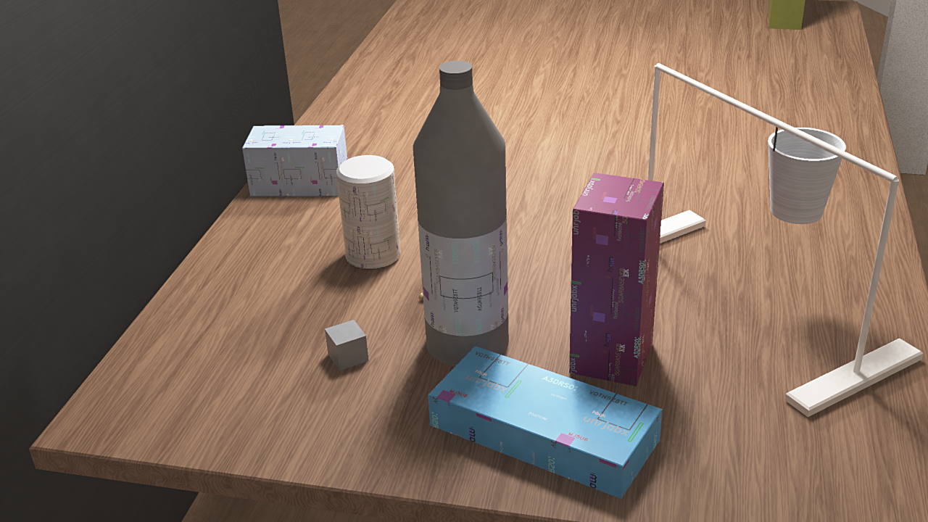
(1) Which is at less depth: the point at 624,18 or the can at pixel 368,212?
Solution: the can at pixel 368,212
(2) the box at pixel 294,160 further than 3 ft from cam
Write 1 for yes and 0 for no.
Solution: 1
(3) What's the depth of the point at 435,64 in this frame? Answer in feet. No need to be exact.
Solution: 6 ft
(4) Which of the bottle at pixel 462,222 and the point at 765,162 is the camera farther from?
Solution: the point at 765,162
